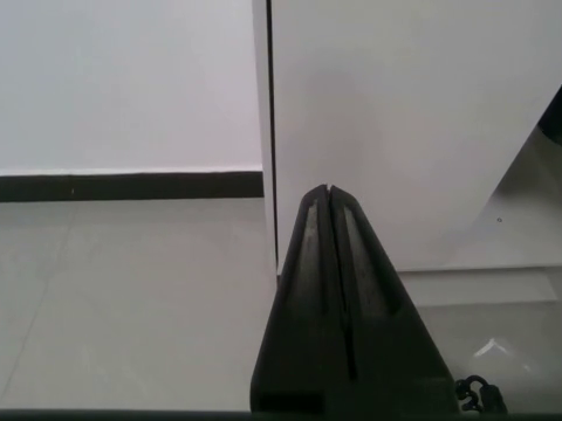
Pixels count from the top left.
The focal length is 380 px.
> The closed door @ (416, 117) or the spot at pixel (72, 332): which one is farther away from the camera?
spot at pixel (72, 332)
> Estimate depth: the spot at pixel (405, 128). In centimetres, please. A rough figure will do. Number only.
30
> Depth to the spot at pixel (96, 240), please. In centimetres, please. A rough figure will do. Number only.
63
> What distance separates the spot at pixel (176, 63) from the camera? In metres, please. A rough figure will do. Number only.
0.51
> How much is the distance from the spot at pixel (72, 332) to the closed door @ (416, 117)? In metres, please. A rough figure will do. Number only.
0.54
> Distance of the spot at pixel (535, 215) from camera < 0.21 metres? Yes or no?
No.
